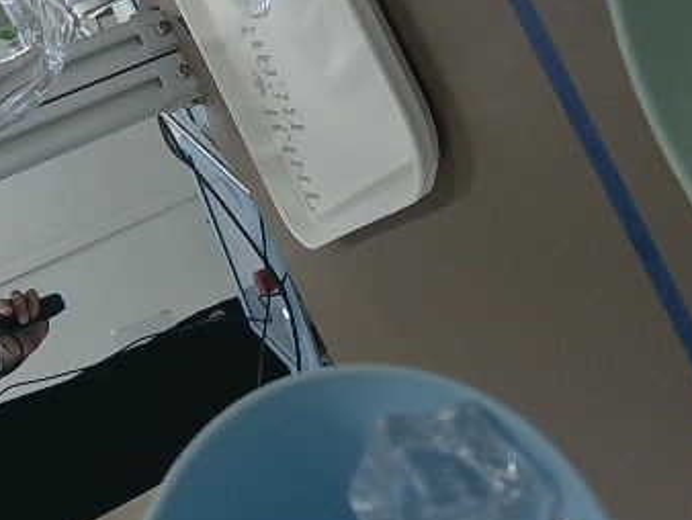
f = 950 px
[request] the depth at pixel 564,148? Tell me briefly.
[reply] Roughly 0.291 meters.
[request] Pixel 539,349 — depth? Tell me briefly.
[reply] Roughly 0.368 meters.
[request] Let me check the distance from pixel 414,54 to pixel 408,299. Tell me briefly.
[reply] Around 0.155 meters, point to point.
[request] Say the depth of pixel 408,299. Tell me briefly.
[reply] Close to 0.470 meters.
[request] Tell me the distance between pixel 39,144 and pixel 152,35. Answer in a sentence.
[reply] My estimate is 0.102 meters.
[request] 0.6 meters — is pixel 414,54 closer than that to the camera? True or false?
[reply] true
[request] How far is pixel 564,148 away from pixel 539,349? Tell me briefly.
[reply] Somewhere around 0.102 meters.
